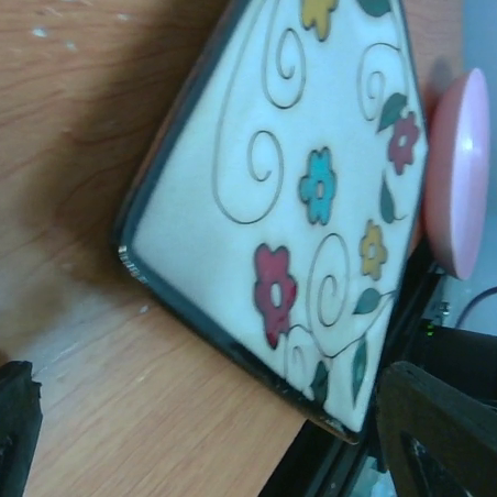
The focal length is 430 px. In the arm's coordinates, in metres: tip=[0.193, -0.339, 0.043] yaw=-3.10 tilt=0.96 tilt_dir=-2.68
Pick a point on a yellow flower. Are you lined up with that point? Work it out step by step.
Yellow flower: pixel (373, 250)
Where the gripper would land if it went straight down: (108, 357)
Gap right in the image: about 0.183 m
Gap up in the image: about 0.011 m
Image right, in the arm's axes = (cos(yaw), sin(yaw)) = (cos(-3.10), sin(-3.10)) = (-0.999, -0.042)
Image up, in the arm's axes = (-sin(yaw), cos(yaw)) = (0.042, -0.999)
Move = gap right * image right + gap up * image up = 0.183 * (-0.999, -0.042) + 0.011 * (0.042, -0.999) = (-0.182, -0.019) m
New position = tip + move = (0.193, -0.339) + (-0.182, -0.019) = (0.011, -0.358) m
Distance to move = sqrt((-0.182)^2 + (-0.019)^2) = 0.183 m
Lined up (within 0.02 m)? 0.183 >= 0.02, so no
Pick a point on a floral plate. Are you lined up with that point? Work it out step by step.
Floral plate: pixel (267, 217)
Where the gripper would land if it went straight down: (108, 357)
Gap right in the image: about 0.066 m
Gap up in the image: about 0.035 m
Image right, in the arm's axes = (cos(yaw), sin(yaw)) = (cos(-3.10), sin(-3.10)) = (-0.999, -0.042)
Image up, in the arm's axes = (-sin(yaw), cos(yaw)) = (0.042, -0.999)
Move = gap right * image right + gap up * image up = 0.066 * (-0.999, -0.042) + 0.035 * (0.042, -0.999) = (-0.064, -0.038) m
New position = tip + move = (0.193, -0.339) + (-0.064, -0.038) = (0.129, -0.377) m
Distance to move = sqrt((-0.064)^2 + (-0.038)^2) = 0.074 m
Lined up (within 0.02 m)? 0.074 >= 0.02, so no
